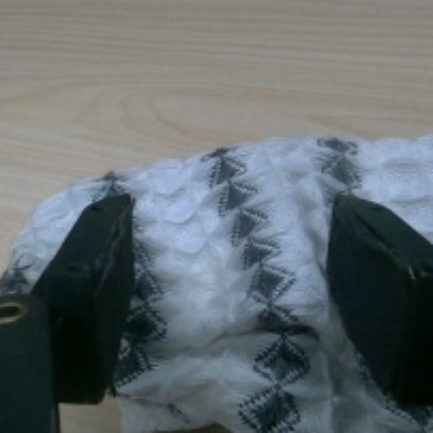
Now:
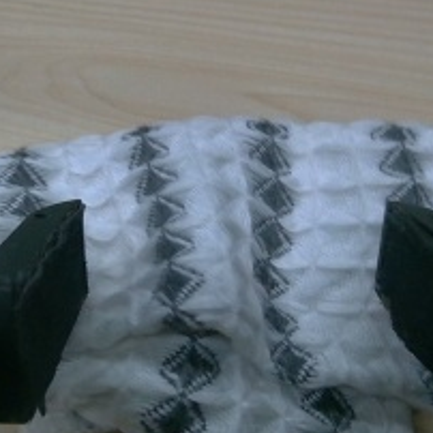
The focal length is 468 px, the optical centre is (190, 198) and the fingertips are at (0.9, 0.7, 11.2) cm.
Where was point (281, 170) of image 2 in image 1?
[353, 183]
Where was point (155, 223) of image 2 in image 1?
[239, 233]
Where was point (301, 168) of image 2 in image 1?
[371, 181]
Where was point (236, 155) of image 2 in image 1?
[310, 170]
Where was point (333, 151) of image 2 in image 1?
[402, 164]
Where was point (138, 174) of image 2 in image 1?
[219, 191]
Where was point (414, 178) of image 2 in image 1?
out of view
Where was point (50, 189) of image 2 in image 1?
[140, 207]
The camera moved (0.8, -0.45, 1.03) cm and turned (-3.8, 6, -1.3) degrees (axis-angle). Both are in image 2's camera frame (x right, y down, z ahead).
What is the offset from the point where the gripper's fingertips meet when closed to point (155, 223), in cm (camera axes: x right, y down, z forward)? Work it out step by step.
Same point in image 1: (239, 233)
Lens distortion: small
Without the rotation = (239, 233) rotated by (3.8, -6, 1.3) degrees = (189, 202)
Shift in x = 189 − 155 = 34 px
Pixels from centre = 189 − 190 = -1 px
Depth = (focal length × move right − pixels from centre × move ahead) / shift = (468 × 0.8 − (-1) × 1.03) / 34 = (374.4 − (-1.03)) / 34 = 375.43 / 34 = 11.0 cm
Right of the camera = (x − centre x) × depth / focal length = (155 − 190) × 11.0 / 468 = -0.8 cm
Down from the camera = (y − centre y) × depth / focal length = (223 − 198) × 11.0 / 468 = 0.6 cm
From the fingertips = (right, down, depth) − fingertips = (-0.8, 0.6, 11.0) − (0.9, 0.7, 11.2) = (-1.7, -0.1, -0.2) cm
Between the fingers? yes
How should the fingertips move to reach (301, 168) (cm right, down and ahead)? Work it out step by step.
Same point in image 1: (371, 181)
Lens distortion: small, but the point shifts too little to triangulate reliably
Estimated depth ≈ 12.0 cm
Right of the camera = (x − centre x) × depth / focal length = (301 − 190) × 12.0 / 468 = 2.8 cm
Down from the camera = (y − centre y) × depth / focal length = (168 − 198) × 12.0 / 468 = -0.8 cm
From the fingertips = (right, down, depth) − fingertips = (2.8, -0.8, 12.0) − (0.9, 0.7, 11.2) = (1.9, -1.5, 0.8) cm
Between the fingers? maybe
